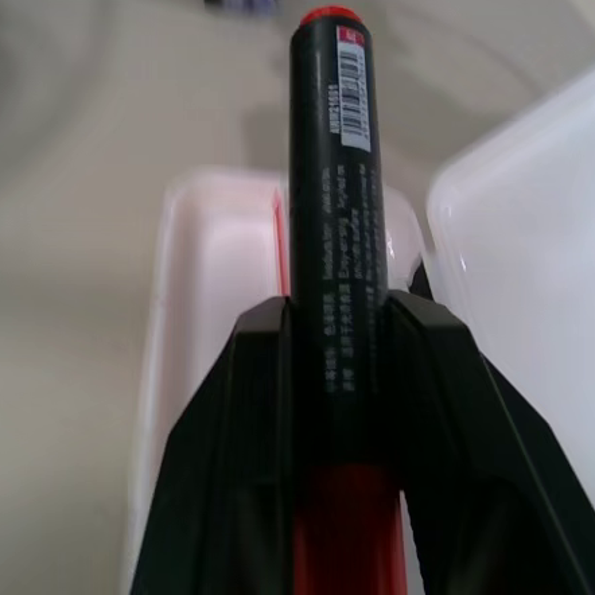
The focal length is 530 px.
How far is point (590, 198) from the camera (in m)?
0.147
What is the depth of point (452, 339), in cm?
7.3
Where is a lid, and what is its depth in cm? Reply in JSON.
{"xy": [579, 224], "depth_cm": 14.7}
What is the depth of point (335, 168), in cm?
9.5
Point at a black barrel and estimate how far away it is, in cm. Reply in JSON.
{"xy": [337, 201], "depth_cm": 9.3}
